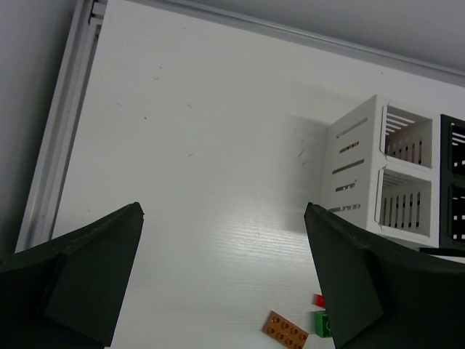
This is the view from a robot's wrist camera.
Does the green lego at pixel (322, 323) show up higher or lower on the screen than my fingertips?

lower

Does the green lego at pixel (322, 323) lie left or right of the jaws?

right

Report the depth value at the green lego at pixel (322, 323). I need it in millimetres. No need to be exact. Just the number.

415

